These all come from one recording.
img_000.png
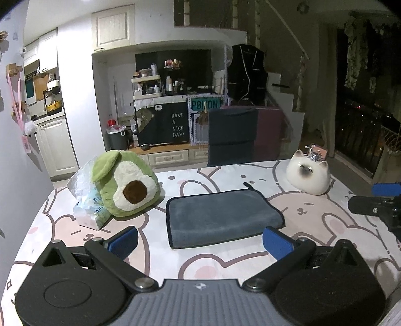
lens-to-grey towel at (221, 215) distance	0.49 m.
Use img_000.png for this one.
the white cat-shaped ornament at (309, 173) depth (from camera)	0.57 m.
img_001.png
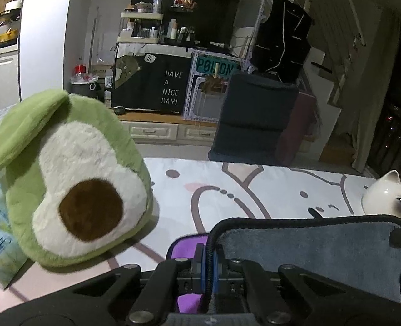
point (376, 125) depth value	2.38 m.
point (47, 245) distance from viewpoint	0.18 m.
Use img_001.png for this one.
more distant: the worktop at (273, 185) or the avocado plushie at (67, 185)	The worktop.
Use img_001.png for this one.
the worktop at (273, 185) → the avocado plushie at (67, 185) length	0.36 m.
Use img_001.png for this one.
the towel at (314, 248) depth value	0.18 m.
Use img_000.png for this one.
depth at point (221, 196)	0.57 m.
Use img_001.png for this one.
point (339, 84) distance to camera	1.98 m.
